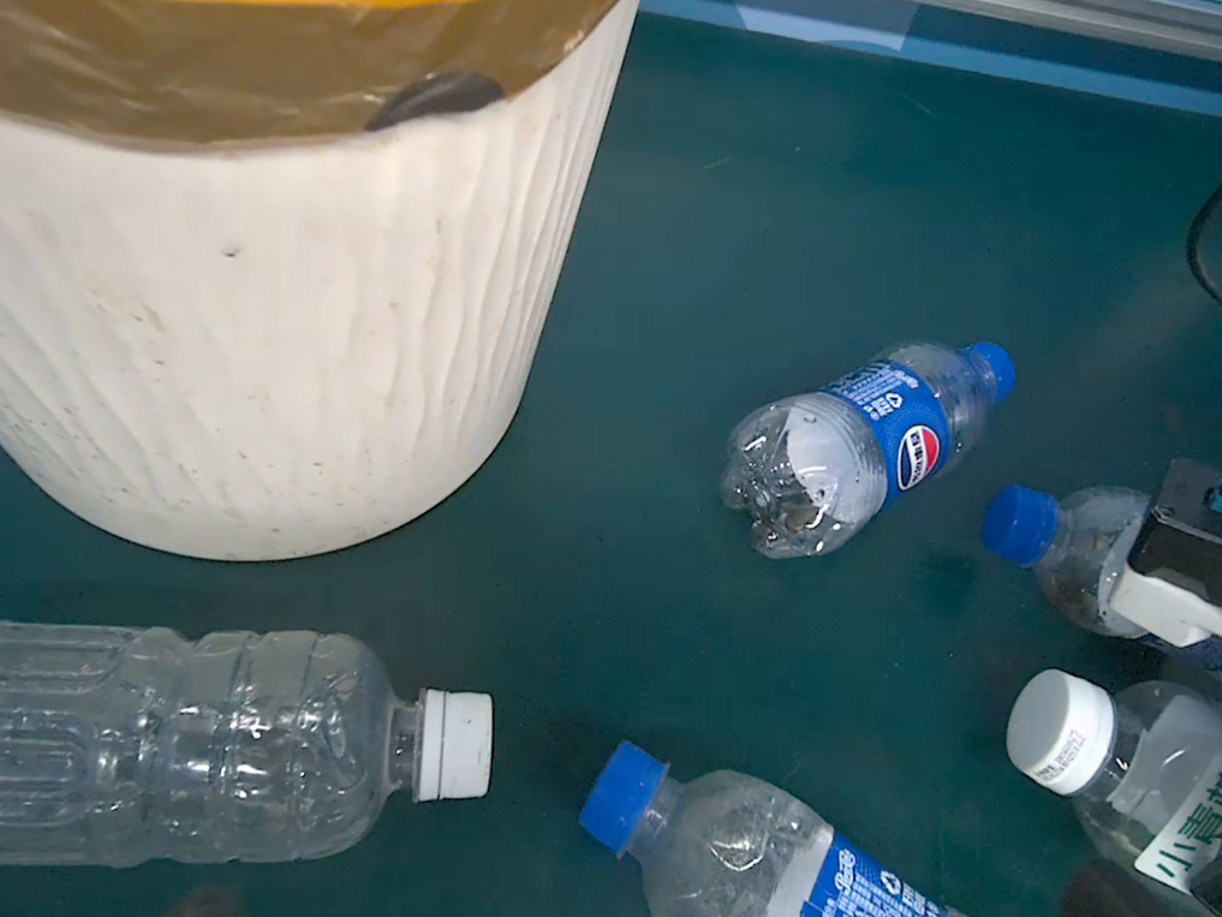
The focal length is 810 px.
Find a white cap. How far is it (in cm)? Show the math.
Pixel: (1059, 724)
Edge pixels: (1036, 780), (1086, 680)
Apparent span = √((1086 − 1036)² + (780 − 680)²) = 112 px
Actual span ≈ 4.0 cm
Depth = focal length × actual span ÷ apparent span = 810 × 4.0 ÷ 112 = 28.9 cm
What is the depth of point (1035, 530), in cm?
33.6
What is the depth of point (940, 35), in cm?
55.9
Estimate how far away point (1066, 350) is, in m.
0.46
